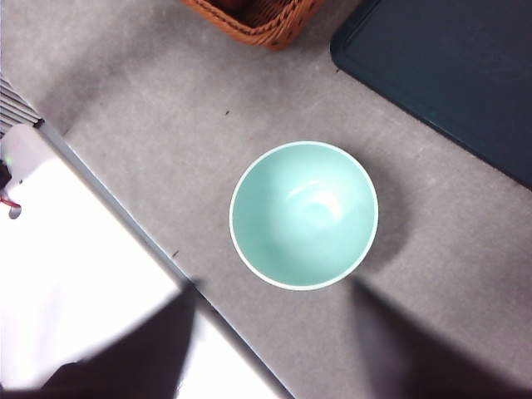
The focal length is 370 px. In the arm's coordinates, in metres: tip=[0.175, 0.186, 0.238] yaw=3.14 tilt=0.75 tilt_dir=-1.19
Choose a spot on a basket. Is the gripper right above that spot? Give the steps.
Basket: at (268, 24)
Spot straight below the gripper: (355, 309)
Offset right in the picture ≈ -0.051 m
Offset up in the picture ≈ 0.242 m
Picture right, in the arm's axes = (cos(yaw), sin(yaw)) = (cos(3.14), sin(3.14)) = (-1.000, 0.002)
Picture up, in the arm's axes = (-sin(yaw), cos(yaw)) = (-0.002, -1.000)
Move = offset right · picture right + offset up · picture up = -0.051 · (-1.000, 0.002) + 0.242 · (-0.002, -1.000) = (0.051, -0.242) m
Goal = tip + move = (0.175, 0.186) + (0.051, -0.242) = (0.226, -0.056) m
Distance to move = √(0.051² + (-0.242)²) = 0.247 m
Lined up (within 0.02 m)? 0.247 ≥ 0.02, so no
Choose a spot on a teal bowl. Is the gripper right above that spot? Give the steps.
Teal bowl: at (303, 211)
Spot straight below the gripper: (355, 309)
Offset right in the picture ≈ -0.039 m
Offset up in the picture ≈ 0.087 m
Picture right, in the arm's axes = (cos(yaw), sin(yaw)) = (cos(3.14), sin(3.14)) = (-1.000, 0.002)
Picture up, in the arm's axes = (-sin(yaw), cos(yaw)) = (-0.002, -1.000)
Move = offset right · picture right + offset up · picture up = -0.039 · (-1.000, 0.002) + 0.087 · (-0.002, -1.000) = (0.039, -0.087) m
Goal = tip + move = (0.175, 0.186) + (0.039, -0.087) = (0.214, 0.099) m
Distance to move = √(0.039² + (-0.087)²) = 0.095 m
Lined up (within 0.02 m)? 0.095 ≥ 0.02, so no
